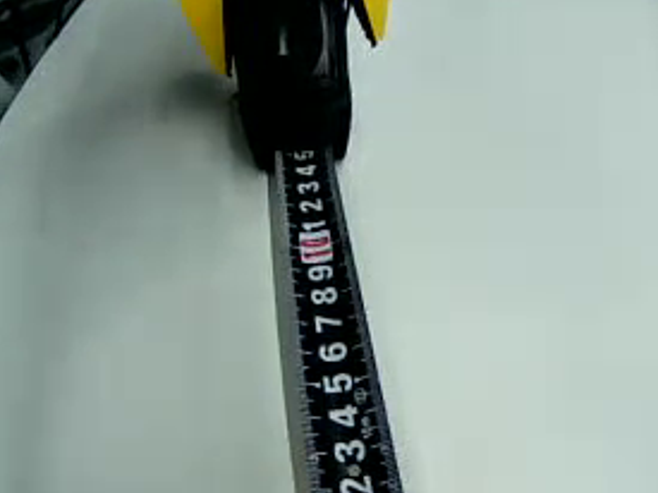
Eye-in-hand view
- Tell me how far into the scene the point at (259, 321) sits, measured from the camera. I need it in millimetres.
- Maybe 165 millimetres.
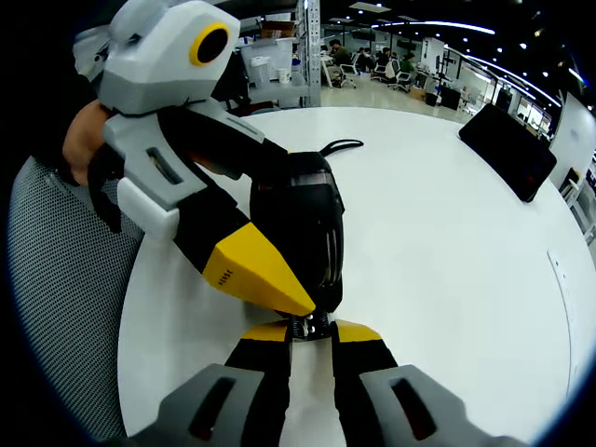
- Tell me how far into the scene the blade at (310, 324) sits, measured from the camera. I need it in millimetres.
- Maybe 112 millimetres.
